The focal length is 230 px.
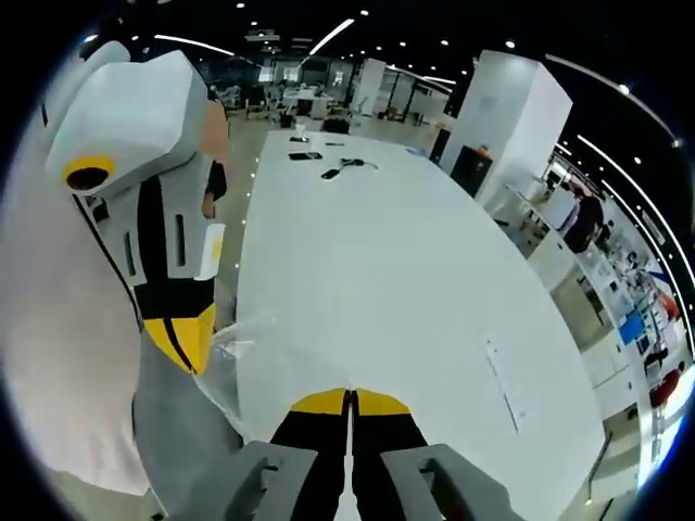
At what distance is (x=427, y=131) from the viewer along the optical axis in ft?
16.386

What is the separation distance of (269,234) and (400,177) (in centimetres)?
79.3

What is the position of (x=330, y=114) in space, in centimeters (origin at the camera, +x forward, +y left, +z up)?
(449.1, 42.5, 396.5)

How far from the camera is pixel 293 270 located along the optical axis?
1.767ft

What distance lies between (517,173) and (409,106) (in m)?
4.511

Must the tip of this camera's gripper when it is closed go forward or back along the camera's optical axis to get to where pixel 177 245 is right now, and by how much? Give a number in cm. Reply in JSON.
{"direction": "back", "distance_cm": 3.6}

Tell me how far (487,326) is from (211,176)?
0.675 m

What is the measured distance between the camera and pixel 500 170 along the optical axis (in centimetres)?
206.6

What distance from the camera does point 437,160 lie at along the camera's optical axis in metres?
3.028

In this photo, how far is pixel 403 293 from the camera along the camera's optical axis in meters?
0.564

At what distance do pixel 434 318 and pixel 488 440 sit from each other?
33.4 centimetres

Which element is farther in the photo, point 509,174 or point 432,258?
point 509,174

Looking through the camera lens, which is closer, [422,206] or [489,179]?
[422,206]

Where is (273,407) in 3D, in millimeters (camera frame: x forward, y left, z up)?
(324, 125, -214)

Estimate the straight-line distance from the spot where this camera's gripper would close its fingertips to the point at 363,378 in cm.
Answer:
30.6

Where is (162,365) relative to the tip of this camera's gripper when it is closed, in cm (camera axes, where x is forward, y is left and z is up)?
(10.7, 28.2, -7.1)

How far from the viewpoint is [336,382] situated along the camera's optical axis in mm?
386

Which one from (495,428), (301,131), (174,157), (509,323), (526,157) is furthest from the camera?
(526,157)

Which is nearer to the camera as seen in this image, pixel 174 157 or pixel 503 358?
pixel 174 157

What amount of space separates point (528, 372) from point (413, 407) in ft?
1.321

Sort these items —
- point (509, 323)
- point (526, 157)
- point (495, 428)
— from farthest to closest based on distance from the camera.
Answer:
point (526, 157) > point (509, 323) > point (495, 428)

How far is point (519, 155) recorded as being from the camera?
75.05 inches

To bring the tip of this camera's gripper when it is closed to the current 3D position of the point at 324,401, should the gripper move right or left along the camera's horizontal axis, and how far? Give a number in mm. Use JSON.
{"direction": "left", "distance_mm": 22}

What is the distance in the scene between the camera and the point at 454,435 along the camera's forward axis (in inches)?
13.55

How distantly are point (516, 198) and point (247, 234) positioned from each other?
3.229 meters

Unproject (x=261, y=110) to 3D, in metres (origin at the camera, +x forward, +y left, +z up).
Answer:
(4.219, 2.145, 4.156)

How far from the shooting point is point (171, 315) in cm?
10.2
